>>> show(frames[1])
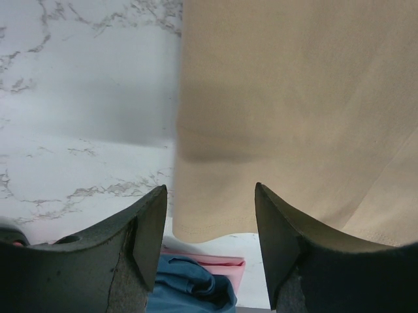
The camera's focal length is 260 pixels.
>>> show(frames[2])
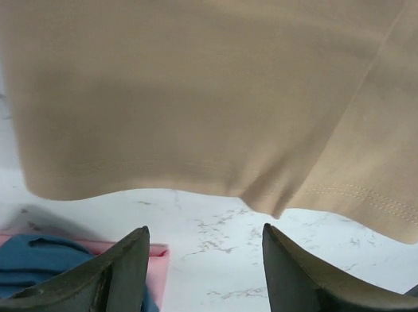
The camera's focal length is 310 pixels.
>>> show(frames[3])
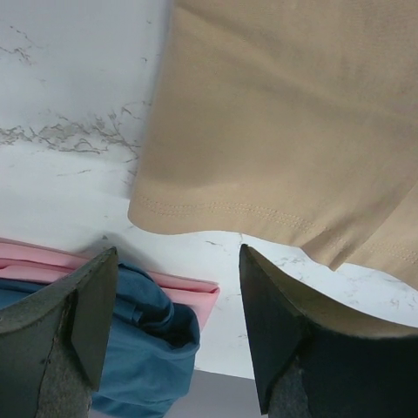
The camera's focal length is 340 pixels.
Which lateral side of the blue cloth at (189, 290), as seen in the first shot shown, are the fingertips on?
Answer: right
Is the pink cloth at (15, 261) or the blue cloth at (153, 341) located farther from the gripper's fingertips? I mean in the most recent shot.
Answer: pink cloth
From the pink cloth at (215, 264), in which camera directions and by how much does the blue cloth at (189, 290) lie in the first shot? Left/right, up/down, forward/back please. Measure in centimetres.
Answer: 2.7 to the left, 2.2 down, 1.4 back
